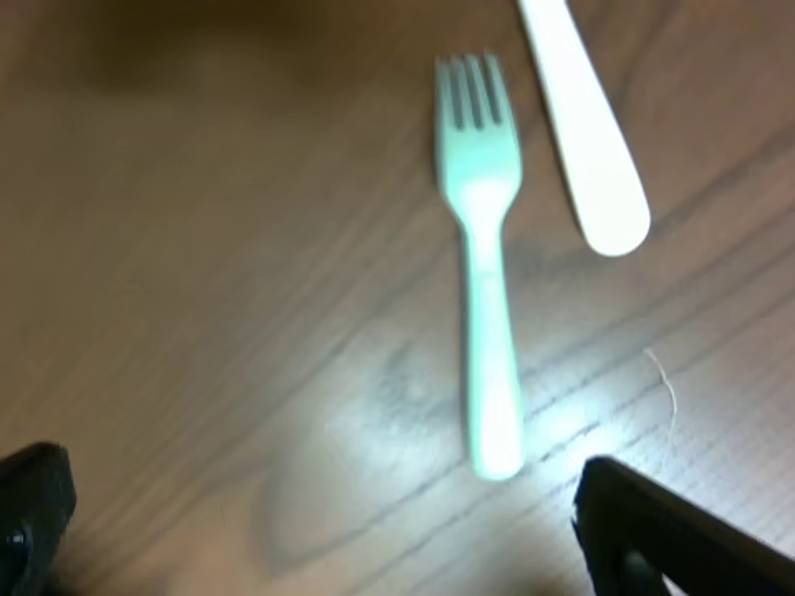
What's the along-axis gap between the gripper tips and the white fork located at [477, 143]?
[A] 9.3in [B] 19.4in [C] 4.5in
[C]

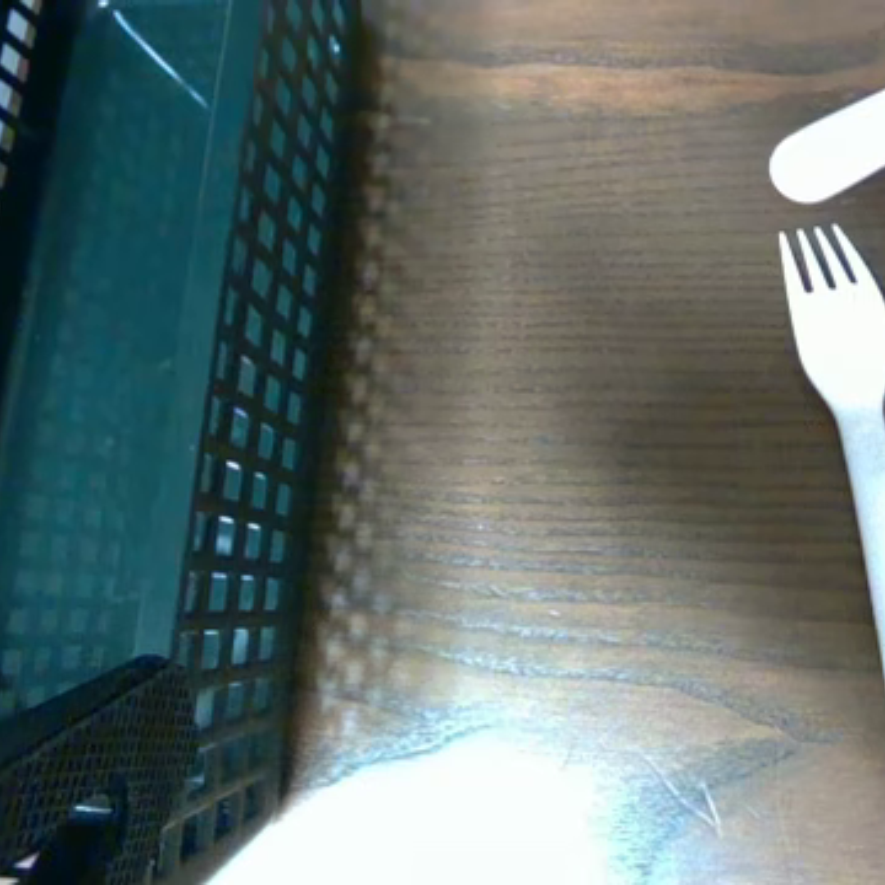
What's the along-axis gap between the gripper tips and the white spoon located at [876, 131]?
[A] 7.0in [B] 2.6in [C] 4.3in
[A]

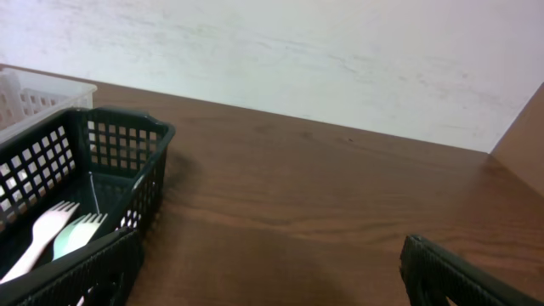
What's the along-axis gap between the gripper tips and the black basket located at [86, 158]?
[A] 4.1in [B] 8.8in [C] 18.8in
[B]

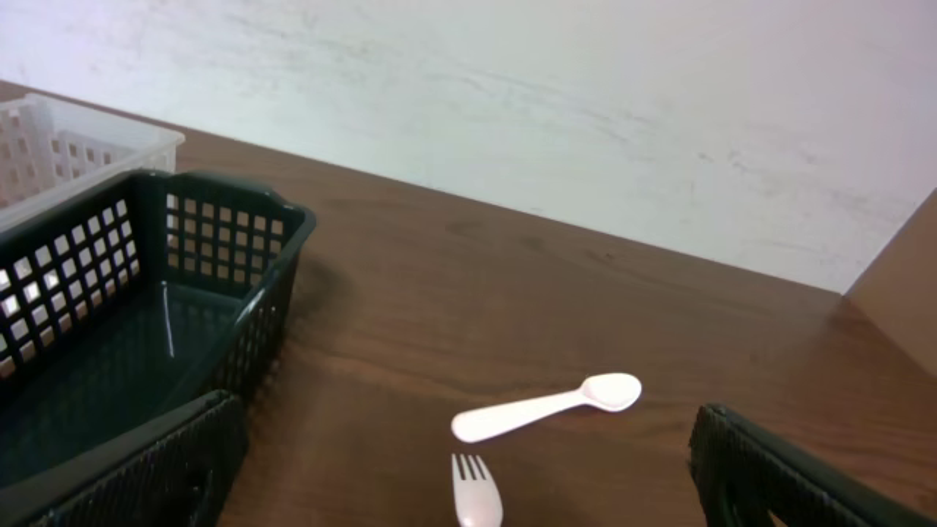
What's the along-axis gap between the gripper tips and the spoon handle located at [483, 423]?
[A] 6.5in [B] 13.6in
[A]

